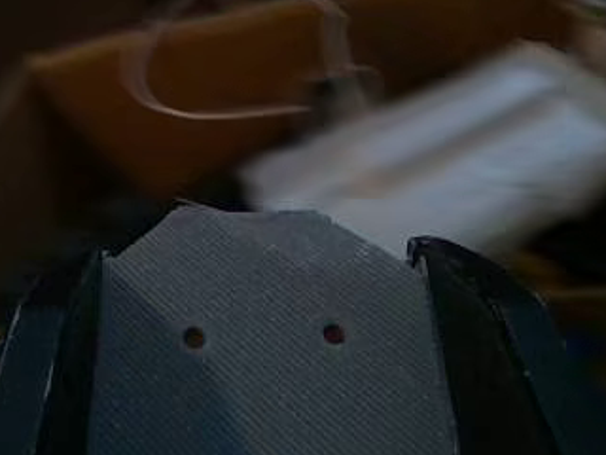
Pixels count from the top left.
Compute the norm of the vector from the spot at pixel (557, 143) to the grey plate at (262, 364). 319mm
Measure the straight-line distance from the spot at pixel (203, 23) to the spot at pixel (150, 300). 514mm
Verify: the spot at pixel (203, 23) has smaller depth from the camera than the grey plate at (262, 364). No
